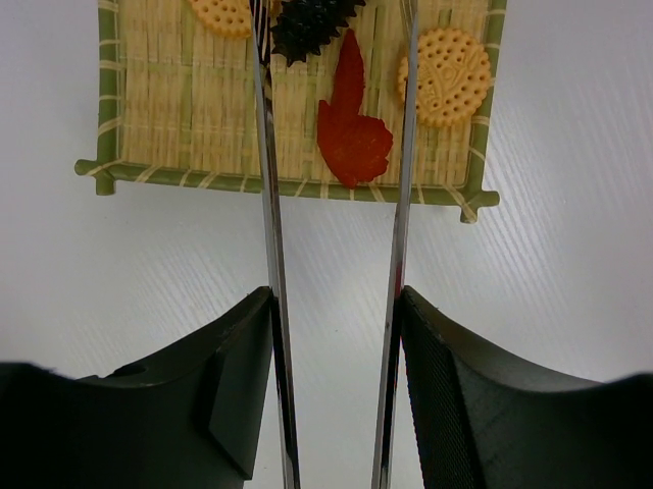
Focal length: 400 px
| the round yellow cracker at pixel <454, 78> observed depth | 202 millimeters |
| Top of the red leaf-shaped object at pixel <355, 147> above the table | 23 millimeters |
